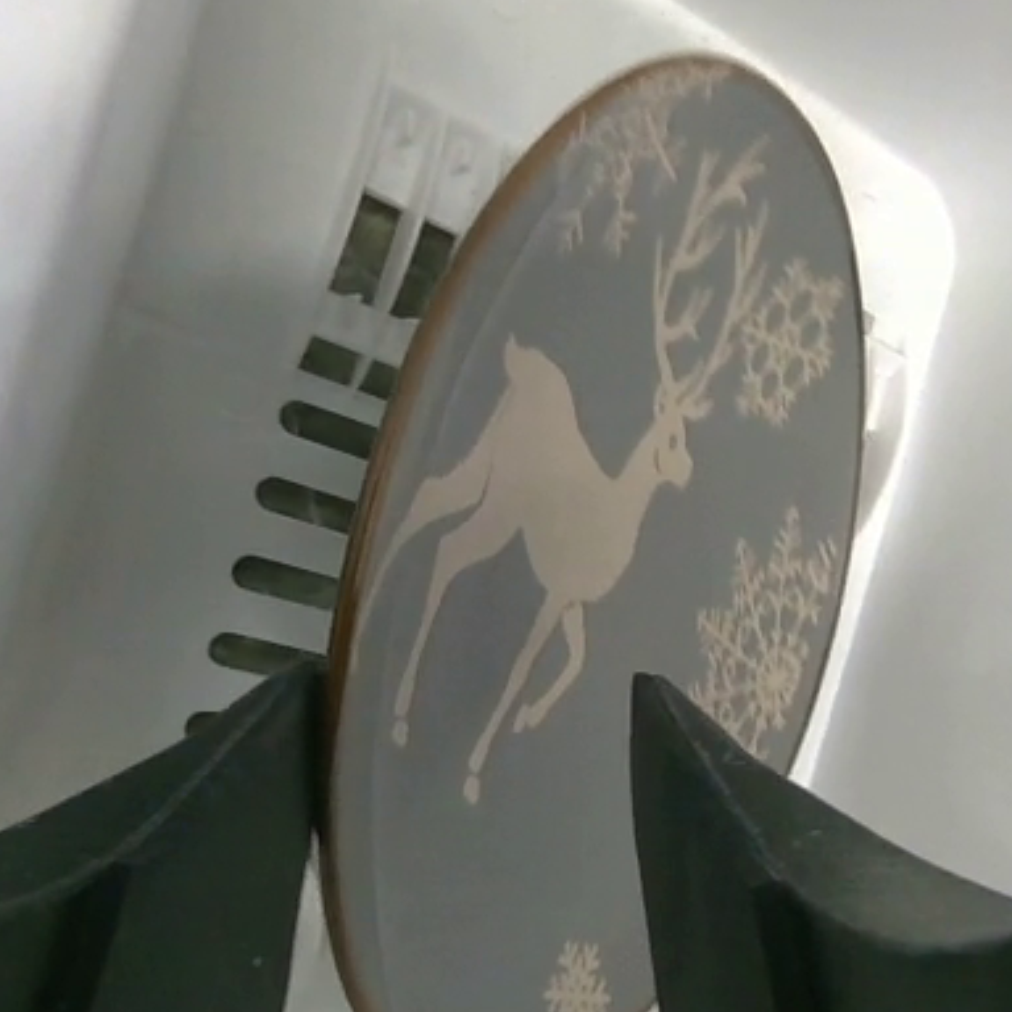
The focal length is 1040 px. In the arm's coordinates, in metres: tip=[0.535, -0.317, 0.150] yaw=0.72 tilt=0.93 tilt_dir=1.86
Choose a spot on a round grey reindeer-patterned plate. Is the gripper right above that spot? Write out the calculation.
Round grey reindeer-patterned plate: pixel (504, 589)
Spot straight below the gripper: (479, 693)
Gap right in the image ~ 0.003 m
Gap up in the image ~ 0.015 m
Image right, in the arm's axes = (cos(yaw), sin(yaw)) = (cos(0.72), sin(0.72)) = (0.752, 0.659)
Image up, in the arm's axes = (-sin(yaw), cos(yaw)) = (-0.659, 0.752)
Move = gap right * image right + gap up * image up = 0.003 * (0.752, 0.659) + 0.015 * (-0.659, 0.752) = (-0.008, 0.013) m
Target = tip + move = (0.535, -0.317) + (-0.008, 0.013) = (0.527, -0.304) m
Distance to move = sqrt((-0.008)**2 + 0.013**2) = 0.015 m
Lined up (within 0.02 m)? 0.015 < 0.02, so yes
